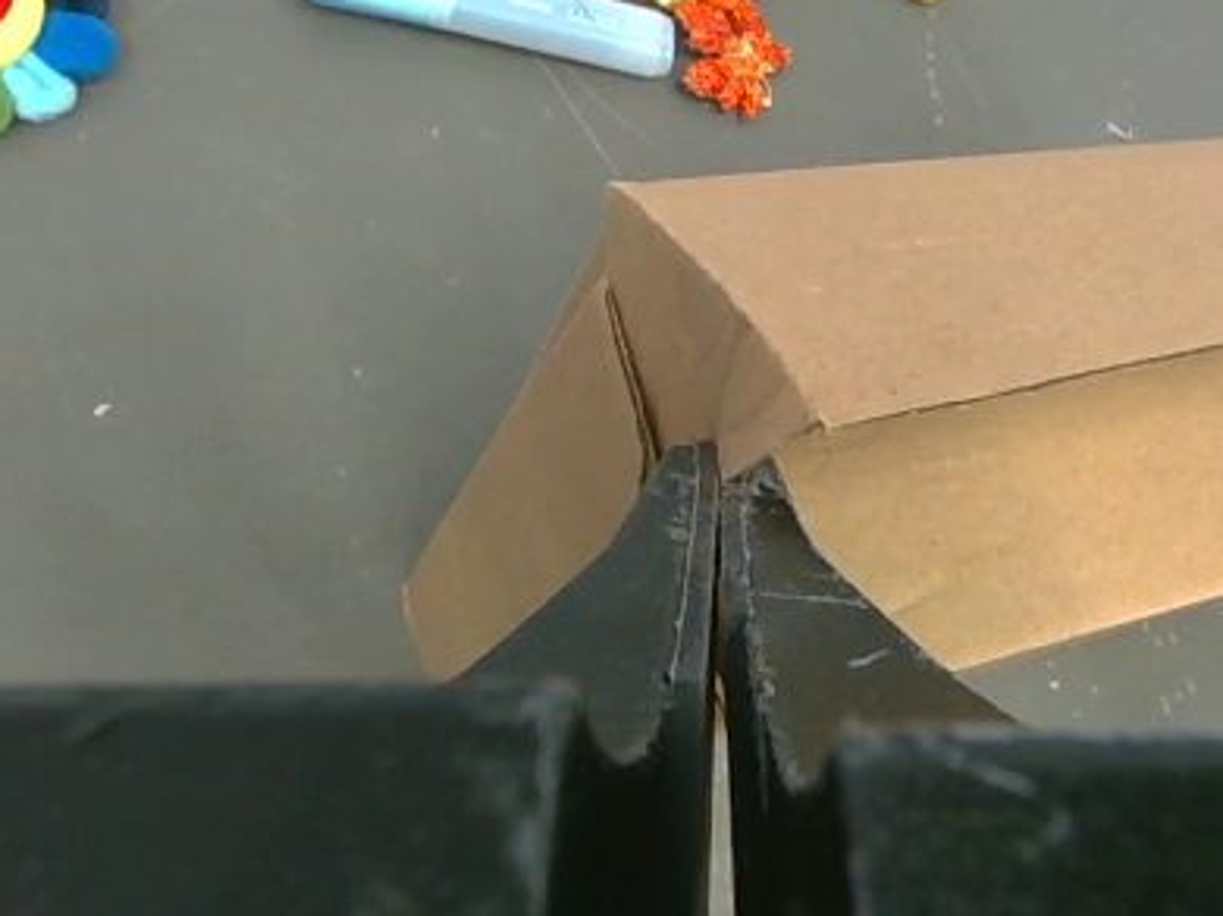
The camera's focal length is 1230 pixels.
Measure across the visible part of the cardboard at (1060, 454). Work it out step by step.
True size ≈ 7.3 cm
Edges: (1036, 154), (1076, 635)
Apparent size = √((1076 − 1036)² + (635 − 154)²) = 483 px
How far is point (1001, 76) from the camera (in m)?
0.468
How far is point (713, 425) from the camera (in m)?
0.142
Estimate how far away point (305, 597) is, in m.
0.307
